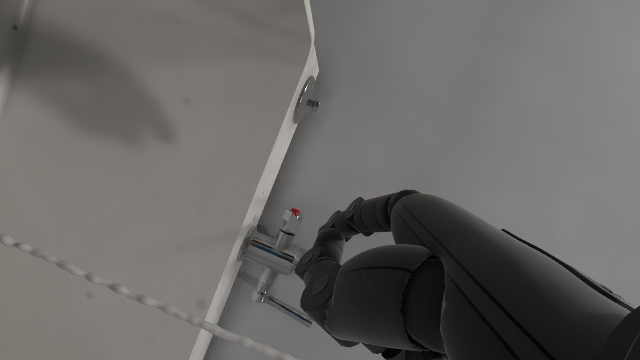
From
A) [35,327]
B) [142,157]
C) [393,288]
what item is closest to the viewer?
[393,288]

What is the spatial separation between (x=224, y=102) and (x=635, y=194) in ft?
2.044

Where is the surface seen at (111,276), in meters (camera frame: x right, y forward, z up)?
(-0.260, 0.372, -0.120)

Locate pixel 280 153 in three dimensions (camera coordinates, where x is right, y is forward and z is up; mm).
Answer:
(-55, 417, 37)

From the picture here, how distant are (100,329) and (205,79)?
0.342 meters

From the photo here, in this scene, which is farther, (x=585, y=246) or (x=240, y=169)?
(x=585, y=246)

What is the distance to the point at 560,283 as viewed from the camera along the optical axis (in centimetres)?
6.1

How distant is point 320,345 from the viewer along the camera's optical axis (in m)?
0.512

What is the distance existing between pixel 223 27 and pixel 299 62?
9.2 cm

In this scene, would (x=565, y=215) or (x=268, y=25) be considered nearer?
(x=268, y=25)

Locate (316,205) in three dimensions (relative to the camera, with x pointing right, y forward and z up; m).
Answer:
(-0.006, 0.488, -0.042)

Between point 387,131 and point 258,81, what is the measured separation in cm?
22.1

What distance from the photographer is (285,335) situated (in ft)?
1.682

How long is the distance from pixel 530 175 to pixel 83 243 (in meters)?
0.635

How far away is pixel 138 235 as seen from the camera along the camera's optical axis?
366 millimetres

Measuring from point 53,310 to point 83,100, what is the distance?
0.266 meters

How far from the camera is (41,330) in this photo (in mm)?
379

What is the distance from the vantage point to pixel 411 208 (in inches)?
4.42

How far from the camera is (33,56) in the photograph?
1.113 ft

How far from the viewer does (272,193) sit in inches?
19.26

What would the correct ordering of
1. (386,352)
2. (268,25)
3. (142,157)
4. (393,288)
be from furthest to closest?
(142,157)
(268,25)
(386,352)
(393,288)

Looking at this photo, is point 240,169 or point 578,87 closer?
point 240,169

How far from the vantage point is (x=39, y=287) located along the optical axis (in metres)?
0.373
